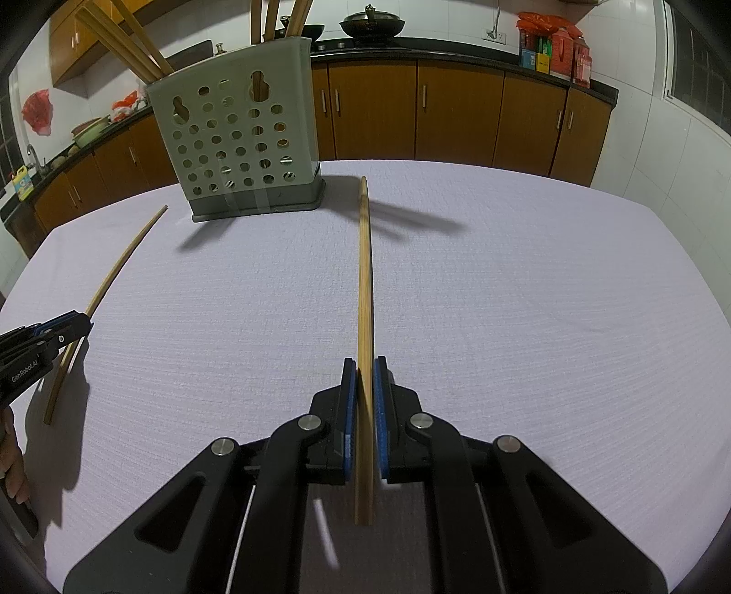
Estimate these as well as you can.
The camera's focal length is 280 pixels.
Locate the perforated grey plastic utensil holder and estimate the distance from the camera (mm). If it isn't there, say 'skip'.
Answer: [242, 151], 187 millimetres
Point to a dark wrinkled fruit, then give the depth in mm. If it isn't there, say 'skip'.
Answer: skip
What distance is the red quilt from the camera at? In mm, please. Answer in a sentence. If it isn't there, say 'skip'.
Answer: skip
